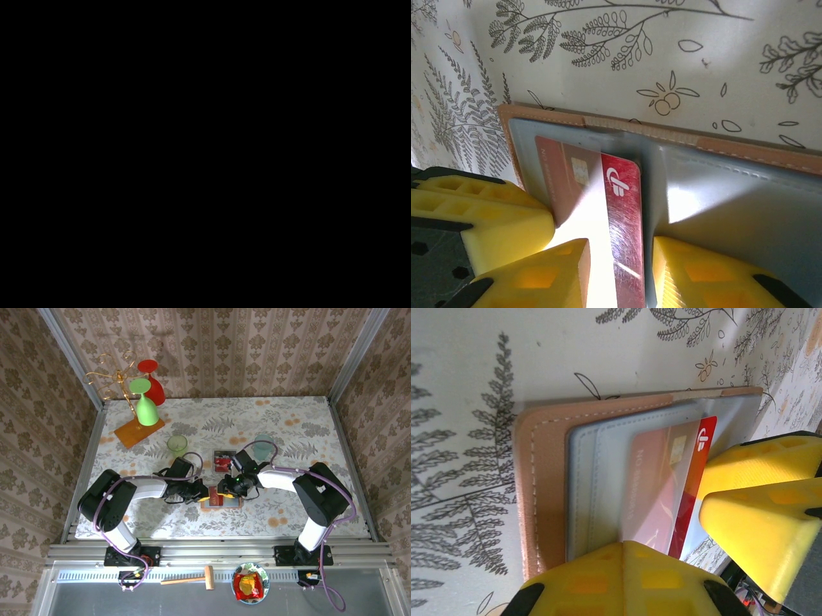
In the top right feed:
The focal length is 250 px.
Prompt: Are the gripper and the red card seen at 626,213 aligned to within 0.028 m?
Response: yes

